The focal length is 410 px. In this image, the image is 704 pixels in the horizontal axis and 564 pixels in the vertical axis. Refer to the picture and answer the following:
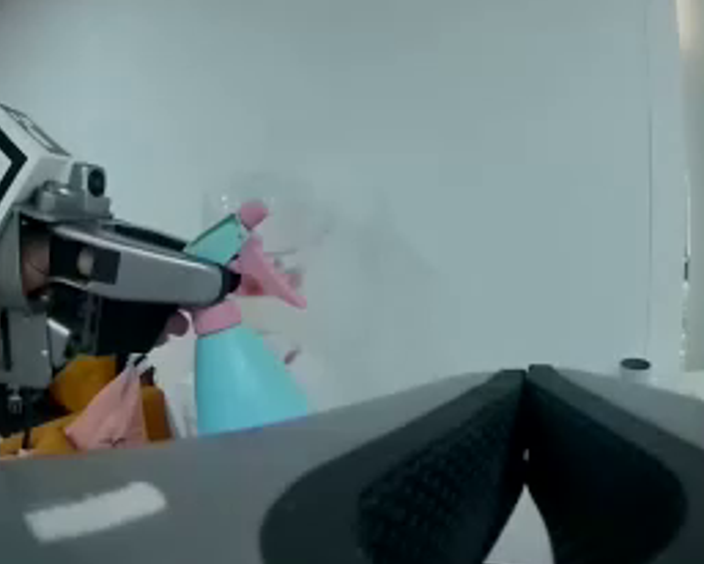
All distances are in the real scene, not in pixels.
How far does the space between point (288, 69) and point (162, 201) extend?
67.6cm

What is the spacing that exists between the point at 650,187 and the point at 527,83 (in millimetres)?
427

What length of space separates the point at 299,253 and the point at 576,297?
0.718 metres

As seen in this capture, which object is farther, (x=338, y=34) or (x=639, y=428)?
(x=338, y=34)

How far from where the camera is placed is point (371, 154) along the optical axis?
1.144 metres

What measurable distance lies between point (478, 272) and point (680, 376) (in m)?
0.621

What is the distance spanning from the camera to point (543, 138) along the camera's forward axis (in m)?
0.917

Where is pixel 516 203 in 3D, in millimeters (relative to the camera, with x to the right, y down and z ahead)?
(406, -188, 986)

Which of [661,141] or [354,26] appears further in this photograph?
[354,26]

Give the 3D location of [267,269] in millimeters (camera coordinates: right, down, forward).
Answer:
(-54, -7, 284)

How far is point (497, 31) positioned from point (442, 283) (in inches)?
27.67

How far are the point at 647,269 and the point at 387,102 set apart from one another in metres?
0.840

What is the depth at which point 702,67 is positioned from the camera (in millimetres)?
768

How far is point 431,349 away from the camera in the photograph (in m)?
1.179

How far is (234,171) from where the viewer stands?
1.376 metres

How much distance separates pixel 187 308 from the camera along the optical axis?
265 mm

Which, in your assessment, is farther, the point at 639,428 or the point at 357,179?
the point at 357,179

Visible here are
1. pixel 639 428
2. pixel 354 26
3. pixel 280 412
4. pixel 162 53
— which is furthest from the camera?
pixel 162 53

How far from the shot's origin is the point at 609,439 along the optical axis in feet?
0.228

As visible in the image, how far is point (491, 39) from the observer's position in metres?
0.923

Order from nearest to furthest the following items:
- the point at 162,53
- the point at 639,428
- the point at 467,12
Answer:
the point at 639,428 → the point at 467,12 → the point at 162,53

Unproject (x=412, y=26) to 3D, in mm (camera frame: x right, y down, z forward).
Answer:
(123, -700, 1018)

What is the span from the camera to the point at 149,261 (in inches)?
9.81
